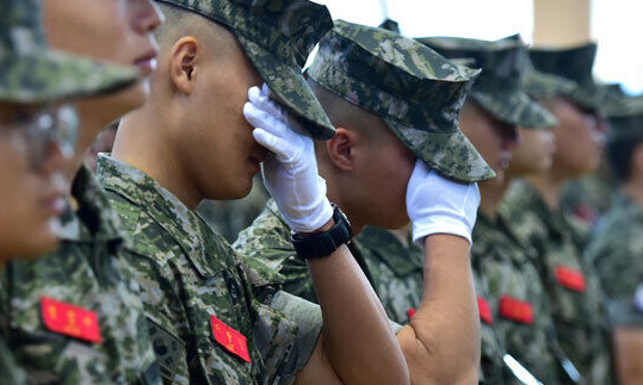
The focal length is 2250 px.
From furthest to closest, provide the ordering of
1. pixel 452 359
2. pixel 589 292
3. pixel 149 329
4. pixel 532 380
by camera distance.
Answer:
pixel 589 292
pixel 532 380
pixel 452 359
pixel 149 329

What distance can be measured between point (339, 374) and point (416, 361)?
492 millimetres

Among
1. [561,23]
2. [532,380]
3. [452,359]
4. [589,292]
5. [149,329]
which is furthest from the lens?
[561,23]

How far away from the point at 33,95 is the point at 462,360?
2.96m

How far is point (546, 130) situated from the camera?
10.0 metres

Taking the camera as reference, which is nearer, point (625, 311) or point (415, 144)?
point (415, 144)

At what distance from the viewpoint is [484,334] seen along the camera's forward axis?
7.18 meters

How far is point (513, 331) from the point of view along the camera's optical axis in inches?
332

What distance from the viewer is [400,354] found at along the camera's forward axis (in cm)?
495

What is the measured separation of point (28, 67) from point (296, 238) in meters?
2.11

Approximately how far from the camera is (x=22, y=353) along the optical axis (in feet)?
10.8

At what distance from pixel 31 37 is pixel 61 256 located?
66 centimetres

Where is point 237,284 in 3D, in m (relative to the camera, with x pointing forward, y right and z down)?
(4.75, -0.18, 0.19)

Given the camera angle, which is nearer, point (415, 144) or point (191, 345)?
point (191, 345)

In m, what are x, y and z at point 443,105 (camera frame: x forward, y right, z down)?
(5.96, 0.32, -0.23)

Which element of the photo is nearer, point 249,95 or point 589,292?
point 249,95

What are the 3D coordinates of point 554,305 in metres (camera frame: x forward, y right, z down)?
(10.04, 1.04, 0.51)

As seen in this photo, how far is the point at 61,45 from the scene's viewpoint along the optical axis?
363cm

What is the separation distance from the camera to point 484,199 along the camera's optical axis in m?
8.95

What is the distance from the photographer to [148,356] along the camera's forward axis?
375 centimetres

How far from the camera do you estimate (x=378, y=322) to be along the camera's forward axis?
4.84 metres

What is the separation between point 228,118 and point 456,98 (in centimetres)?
143

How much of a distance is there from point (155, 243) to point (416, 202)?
1634mm
